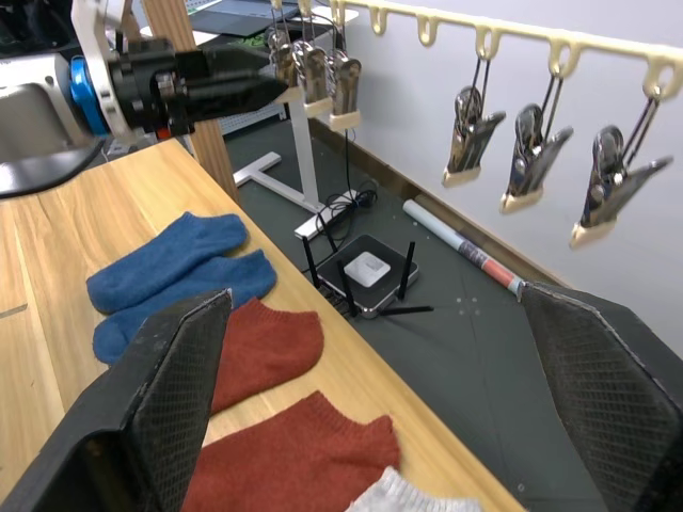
- the spot at <235, 440> camera depth: 31.6 centimeters.
- farther from camera (the spot at <480, 21> vs the spot at <30, 363>): The spot at <30, 363>.
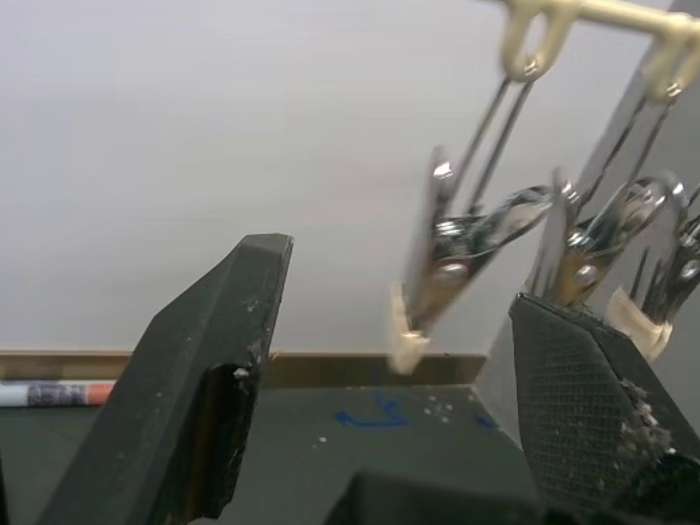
- the spot at <518, 382> camera depth: 9.6 centimeters.
- farther from camera (the spot at <513, 37> vs the spot at <201, 302>): The spot at <513, 37>.
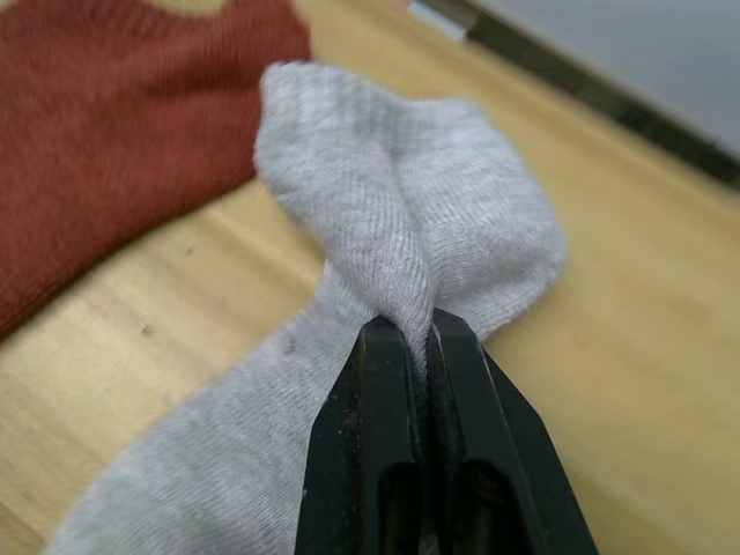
- the spot at <80, 483> camera depth: 9.7 centimeters.
- farther from camera (the spot at <407, 306> vs the spot at <199, 337>): The spot at <199, 337>.
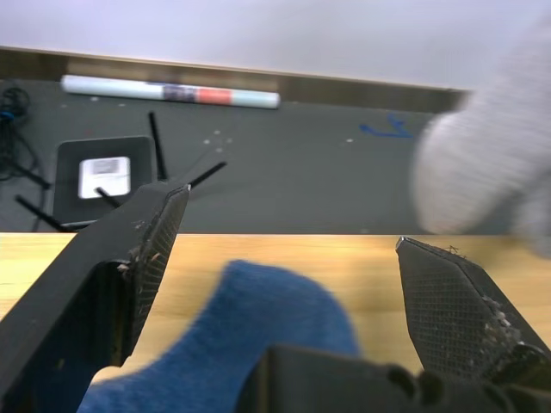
- the spot at <105, 257> camera depth: 6.0 centimeters.
- farther from camera (the spot at <88, 234> vs the spot at <413, 290>): The spot at <413, 290>.
